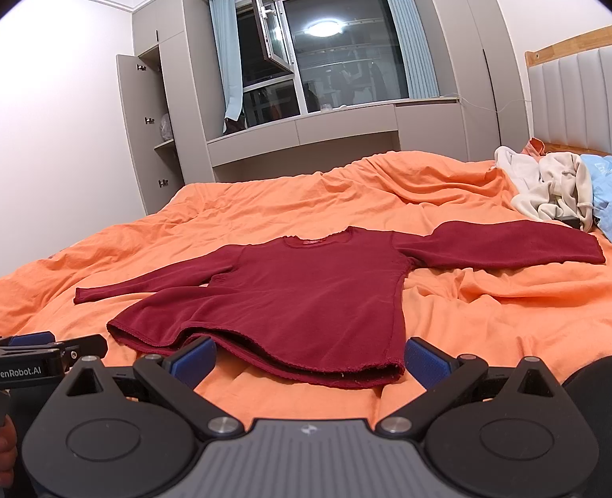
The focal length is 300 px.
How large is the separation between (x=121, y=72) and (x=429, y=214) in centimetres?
240.4

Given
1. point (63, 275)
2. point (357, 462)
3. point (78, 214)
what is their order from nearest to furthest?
point (357, 462) < point (63, 275) < point (78, 214)

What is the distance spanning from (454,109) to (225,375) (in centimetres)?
198.5

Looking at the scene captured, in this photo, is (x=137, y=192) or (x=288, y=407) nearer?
(x=288, y=407)

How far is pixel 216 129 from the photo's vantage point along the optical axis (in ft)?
6.916

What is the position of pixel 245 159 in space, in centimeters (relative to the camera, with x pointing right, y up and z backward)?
(-46.2, 68.5, -215.3)

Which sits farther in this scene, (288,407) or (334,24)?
(334,24)

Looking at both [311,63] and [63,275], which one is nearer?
[63,275]

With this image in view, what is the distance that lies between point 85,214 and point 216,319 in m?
1.717

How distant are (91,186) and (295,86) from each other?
5.968ft

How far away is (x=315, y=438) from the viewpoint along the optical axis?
50mm

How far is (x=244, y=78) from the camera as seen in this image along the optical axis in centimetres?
232.1

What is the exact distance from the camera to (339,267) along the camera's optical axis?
1.751ft

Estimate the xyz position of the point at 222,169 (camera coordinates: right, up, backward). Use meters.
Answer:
(-0.625, 0.601, -2.114)

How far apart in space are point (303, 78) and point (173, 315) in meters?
2.644

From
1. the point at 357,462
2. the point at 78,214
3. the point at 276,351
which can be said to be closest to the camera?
the point at 357,462

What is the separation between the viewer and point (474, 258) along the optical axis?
45.0 cm

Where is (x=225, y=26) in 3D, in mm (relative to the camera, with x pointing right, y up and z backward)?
(-704, 1962, -1981)

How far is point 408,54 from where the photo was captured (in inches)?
73.41

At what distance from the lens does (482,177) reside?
79.4 centimetres

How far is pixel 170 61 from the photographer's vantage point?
179.2 centimetres

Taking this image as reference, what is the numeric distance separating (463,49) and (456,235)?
5.789ft

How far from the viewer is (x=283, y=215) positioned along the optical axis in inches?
38.95
